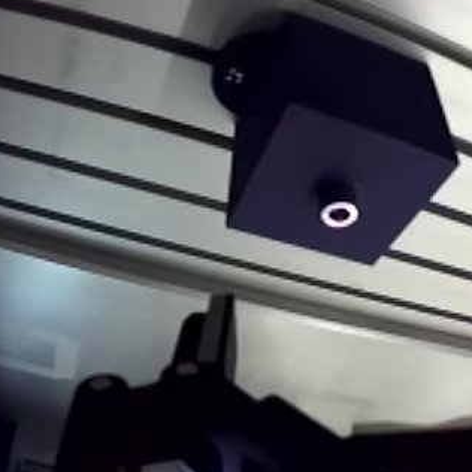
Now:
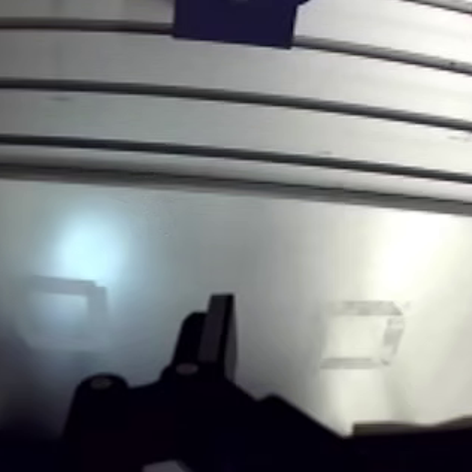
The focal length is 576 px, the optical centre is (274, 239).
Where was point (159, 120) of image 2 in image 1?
[173, 221]
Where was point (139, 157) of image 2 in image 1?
[140, 247]
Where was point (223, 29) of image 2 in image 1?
[295, 233]
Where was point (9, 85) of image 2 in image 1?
out of view
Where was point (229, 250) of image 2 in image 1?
hidden
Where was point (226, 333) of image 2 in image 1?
on the gripper
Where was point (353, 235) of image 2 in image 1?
[354, 351]
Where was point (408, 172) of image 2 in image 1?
[433, 309]
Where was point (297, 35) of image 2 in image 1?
hidden
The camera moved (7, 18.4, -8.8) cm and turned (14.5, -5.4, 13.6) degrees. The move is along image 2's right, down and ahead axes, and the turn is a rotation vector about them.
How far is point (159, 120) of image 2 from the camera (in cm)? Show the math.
Same point in image 1: (173, 221)
Lens distortion: small
Corrected for the turn = (173, 221) rotated by (-14.5, 5.4, -13.6) degrees = (242, 385)
Disparity in y = 385 - 120 = 265 px
Pixels from centre = 385 - 239 = 146 px
Depth = (focal length * move down - pixels from centre * move ahead) / disparity = (576 * 18.4 - 146 * (-8.8)) / 265 = (10598.4 - (-1284.8)) / 265 = 11883.2 / 265 = 44.8 cm
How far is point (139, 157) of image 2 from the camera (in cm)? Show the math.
Same point in image 1: (140, 247)
Lens distortion: small
Corrected for the turn = (140, 247) rotated by (-14.5, 5.4, -13.6) degrees = (215, 420)
Disparity in y = 420 - 157 = 263 px
Pixels from centre = 420 - 239 = 181 px
Depth = (focal length * move down - pixels from centre * move ahead) / disparity = (576 * 18.4 - 181 * (-8.8)) / 263 = (10598.4 - (-1592.8)) / 263 = 12191.2 / 263 = 46.4 cm
